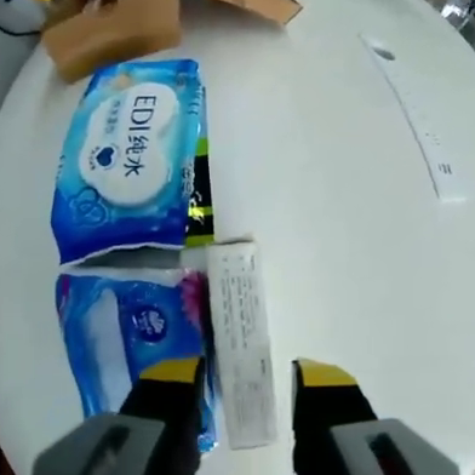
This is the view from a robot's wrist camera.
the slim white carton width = 2.8 centimetres.
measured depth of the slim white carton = 12.2 centimetres.
